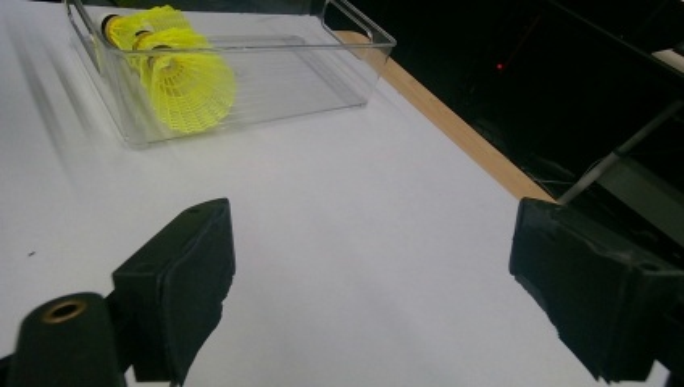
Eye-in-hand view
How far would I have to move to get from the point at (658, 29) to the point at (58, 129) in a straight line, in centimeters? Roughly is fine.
177
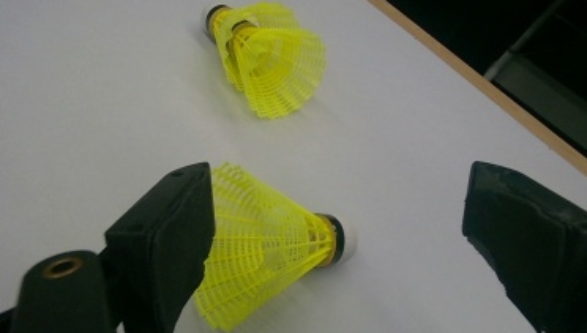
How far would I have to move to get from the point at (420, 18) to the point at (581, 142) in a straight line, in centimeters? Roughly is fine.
95
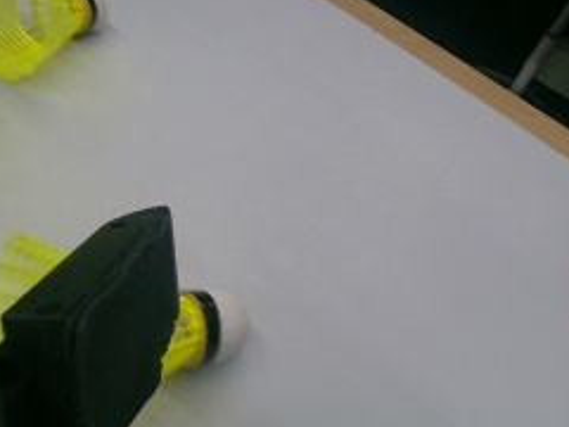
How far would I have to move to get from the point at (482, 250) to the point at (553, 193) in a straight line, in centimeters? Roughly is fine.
10
